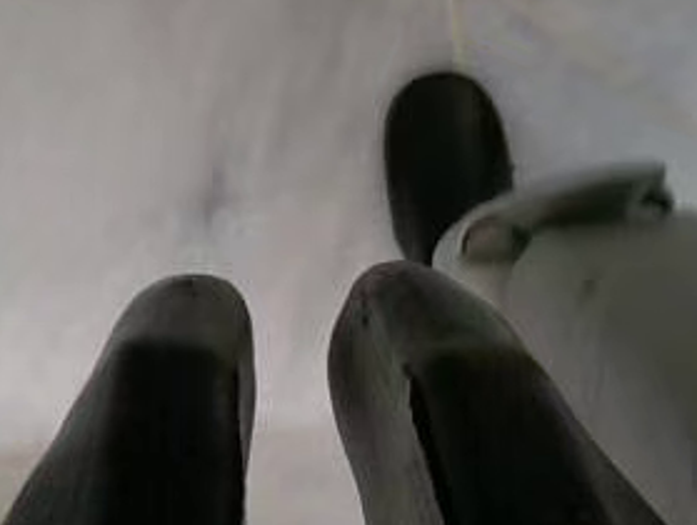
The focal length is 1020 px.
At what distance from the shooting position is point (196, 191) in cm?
65.2

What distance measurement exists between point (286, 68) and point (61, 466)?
1.898 feet

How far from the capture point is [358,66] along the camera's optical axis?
63.4 cm

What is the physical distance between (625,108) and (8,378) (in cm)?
43.7

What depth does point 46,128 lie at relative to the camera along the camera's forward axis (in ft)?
2.12

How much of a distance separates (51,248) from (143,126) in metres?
0.10

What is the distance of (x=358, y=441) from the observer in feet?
0.29

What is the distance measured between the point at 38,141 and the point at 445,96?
0.858 feet

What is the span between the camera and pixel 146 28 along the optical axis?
0.63m

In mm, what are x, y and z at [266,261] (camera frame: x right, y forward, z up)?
(-54, 660, 1)

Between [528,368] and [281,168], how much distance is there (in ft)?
1.89

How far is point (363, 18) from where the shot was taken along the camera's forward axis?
0.63 meters

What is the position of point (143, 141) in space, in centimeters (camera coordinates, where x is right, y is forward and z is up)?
(-13.2, 64.7, 7.8)

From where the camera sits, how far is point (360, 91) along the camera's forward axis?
63.7 cm

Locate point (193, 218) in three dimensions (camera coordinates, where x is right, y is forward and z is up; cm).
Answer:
(-10.0, 65.6, 2.8)

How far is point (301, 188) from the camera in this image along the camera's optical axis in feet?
2.13

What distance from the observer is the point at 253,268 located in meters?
0.66

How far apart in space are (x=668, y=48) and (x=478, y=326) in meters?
0.59
